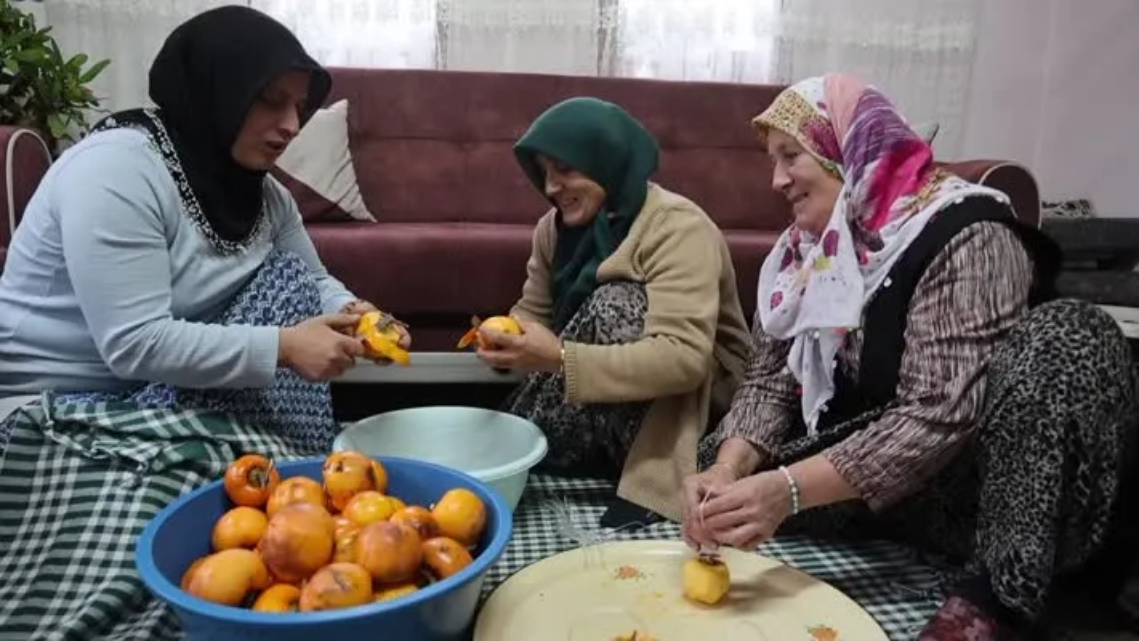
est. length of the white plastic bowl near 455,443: 41 cm.
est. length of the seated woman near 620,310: 87 cm.
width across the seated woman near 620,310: 52 cm.
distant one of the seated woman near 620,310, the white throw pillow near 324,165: The white throw pillow.
